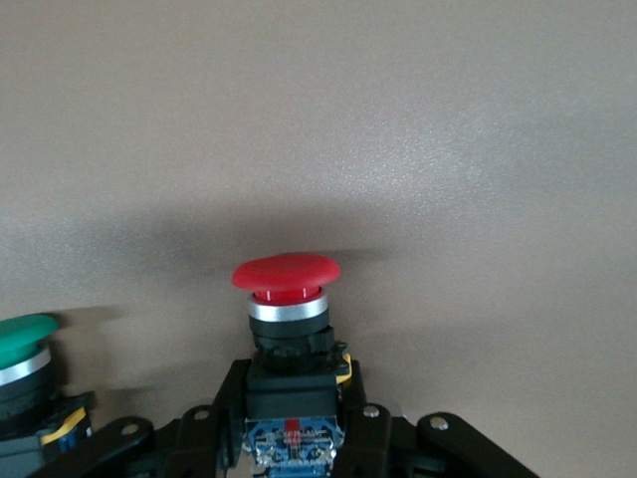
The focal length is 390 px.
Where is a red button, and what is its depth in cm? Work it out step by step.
Pixel: (286, 279)
Opposite edges: (232, 279), (335, 279)
Span in the image = 335 - 232 = 103 px
True span ≈ 4.0 cm
Distance from the camera = focal length × true span / span in the image = 390 × 4.0 / 103 = 15.1 cm
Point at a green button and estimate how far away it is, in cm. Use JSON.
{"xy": [21, 333], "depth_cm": 15.2}
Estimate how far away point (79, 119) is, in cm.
16.4
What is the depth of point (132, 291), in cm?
17.0
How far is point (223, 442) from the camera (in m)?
0.12
